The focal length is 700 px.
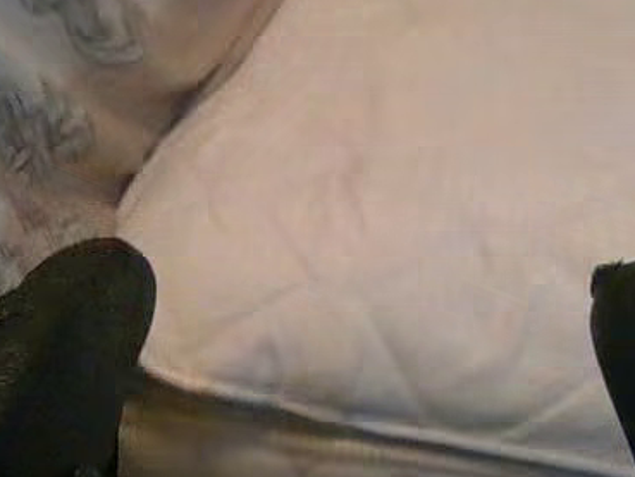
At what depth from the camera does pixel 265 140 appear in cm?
53.4

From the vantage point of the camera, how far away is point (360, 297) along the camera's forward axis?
1.335 feet

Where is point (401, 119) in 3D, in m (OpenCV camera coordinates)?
(0.064, -0.090, 0.535)

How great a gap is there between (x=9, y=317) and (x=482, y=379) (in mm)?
332

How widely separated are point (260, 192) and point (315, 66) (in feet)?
0.61

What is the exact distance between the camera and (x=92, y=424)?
78 millimetres

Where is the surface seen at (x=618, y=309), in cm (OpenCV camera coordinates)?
(4.1, 1.0, 9.5)

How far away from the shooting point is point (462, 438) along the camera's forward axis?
0.38 m

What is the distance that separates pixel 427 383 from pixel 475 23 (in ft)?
1.33

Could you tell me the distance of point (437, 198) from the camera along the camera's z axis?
455 mm

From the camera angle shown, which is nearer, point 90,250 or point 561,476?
point 90,250

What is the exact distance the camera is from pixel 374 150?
505 mm

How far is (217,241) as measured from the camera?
17.61 inches

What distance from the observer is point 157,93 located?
1.864 feet

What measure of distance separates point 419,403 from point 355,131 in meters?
0.23

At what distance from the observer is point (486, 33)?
25.20 inches

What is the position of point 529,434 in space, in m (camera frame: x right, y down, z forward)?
(0.112, 0.104, 0.371)

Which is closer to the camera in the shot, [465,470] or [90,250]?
[90,250]

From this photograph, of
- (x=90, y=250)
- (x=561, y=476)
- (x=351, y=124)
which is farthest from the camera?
(x=351, y=124)

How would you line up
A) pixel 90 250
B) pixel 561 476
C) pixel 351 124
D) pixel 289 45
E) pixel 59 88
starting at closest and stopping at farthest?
pixel 90 250 → pixel 561 476 → pixel 59 88 → pixel 351 124 → pixel 289 45

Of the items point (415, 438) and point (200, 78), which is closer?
point (415, 438)

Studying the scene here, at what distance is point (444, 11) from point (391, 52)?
104mm

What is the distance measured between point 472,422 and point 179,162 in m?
0.28
